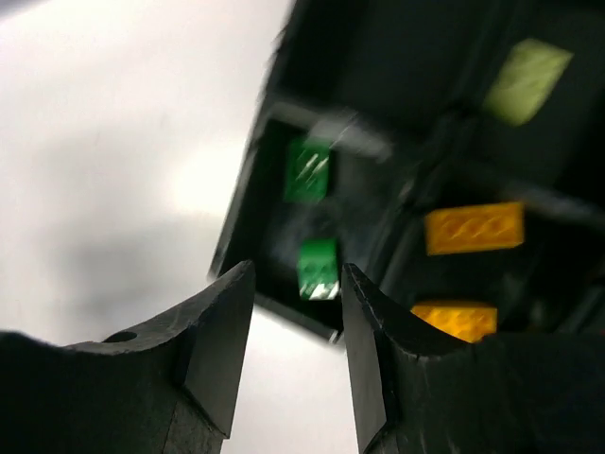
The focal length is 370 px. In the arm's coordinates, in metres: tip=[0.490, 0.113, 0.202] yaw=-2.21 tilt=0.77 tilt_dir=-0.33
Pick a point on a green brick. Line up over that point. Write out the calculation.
Green brick: pixel (307, 170)
Going straight down, the gripper lands at: (365, 217)
Offset right in the picture: about -0.045 m
Offset up in the picture: about 0.039 m
Picture right, in the arm's axes = (cos(yaw), sin(yaw)) = (cos(-2.21), sin(-2.21)) = (-0.597, -0.803)
Picture up, in the arm's axes = (-sin(yaw), cos(yaw)) = (0.803, -0.597)
Move = offset right * picture right + offset up * picture up = -0.045 * (-0.597, -0.803) + 0.039 * (0.803, -0.597) = (0.058, 0.013) m
Goal = tip + move = (0.490, 0.113) + (0.058, 0.013) = (0.548, 0.126) m
Length of the move = sqrt(0.058^2 + 0.013^2) = 0.059 m
Lined up before moving (within 0.02 m)? 0.059 >= 0.02, so no
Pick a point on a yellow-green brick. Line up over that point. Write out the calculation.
Yellow-green brick: pixel (528, 69)
Going straight down, the gripper lands at: (365, 217)
Offset right in the picture: about 0.112 m
Offset up in the picture: about 0.107 m
Picture right, in the arm's axes = (cos(yaw), sin(yaw)) = (cos(-2.21), sin(-2.21)) = (-0.597, -0.803)
Picture up, in the arm's axes = (-sin(yaw), cos(yaw)) = (0.803, -0.597)
Move = offset right * picture right + offset up * picture up = 0.112 * (-0.597, -0.803) + 0.107 * (0.803, -0.597) = (0.019, -0.154) m
Goal = tip + move = (0.490, 0.113) + (0.019, -0.154) = (0.509, -0.041) m
Length of the move = sqrt(0.019^2 + (-0.154)^2) = 0.155 m
Lined up before moving (within 0.02 m)? 0.155 >= 0.02, so no
